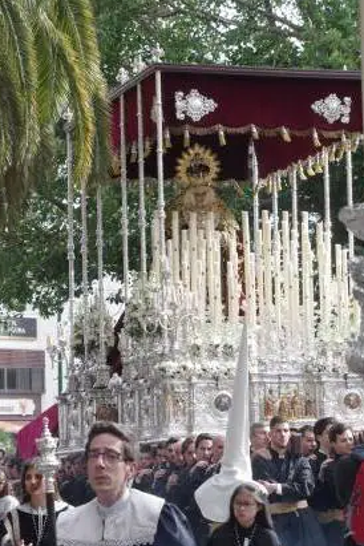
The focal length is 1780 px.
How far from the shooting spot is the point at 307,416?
18.9 m

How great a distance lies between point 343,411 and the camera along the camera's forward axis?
19070 mm

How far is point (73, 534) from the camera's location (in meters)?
6.45

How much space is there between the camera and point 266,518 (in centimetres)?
1090

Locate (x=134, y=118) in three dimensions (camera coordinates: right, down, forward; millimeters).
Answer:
(-529, -1732, 20155)

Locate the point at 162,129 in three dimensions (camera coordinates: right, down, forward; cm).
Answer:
(-21, -155, 1932)

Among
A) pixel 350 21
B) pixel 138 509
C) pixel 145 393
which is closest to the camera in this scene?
pixel 138 509

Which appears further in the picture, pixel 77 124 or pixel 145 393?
pixel 145 393

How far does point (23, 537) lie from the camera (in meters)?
10.8

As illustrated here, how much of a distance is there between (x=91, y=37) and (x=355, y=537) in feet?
14.9

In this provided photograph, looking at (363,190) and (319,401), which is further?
(363,190)

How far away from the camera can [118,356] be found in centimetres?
2077

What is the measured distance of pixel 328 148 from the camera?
68.8 ft

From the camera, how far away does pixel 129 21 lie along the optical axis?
31.4 metres

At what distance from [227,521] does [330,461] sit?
2.89 meters

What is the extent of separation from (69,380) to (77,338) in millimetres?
703

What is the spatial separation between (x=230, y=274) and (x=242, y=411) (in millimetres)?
8037

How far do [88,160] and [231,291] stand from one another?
5331 millimetres

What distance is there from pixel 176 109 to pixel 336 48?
972 centimetres

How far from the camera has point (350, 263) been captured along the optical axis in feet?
15.5

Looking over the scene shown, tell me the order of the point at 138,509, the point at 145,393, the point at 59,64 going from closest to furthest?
the point at 138,509, the point at 59,64, the point at 145,393

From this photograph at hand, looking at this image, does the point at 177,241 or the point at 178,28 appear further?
the point at 178,28

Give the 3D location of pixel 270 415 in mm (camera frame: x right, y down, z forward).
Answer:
(925, 1490, 18646)
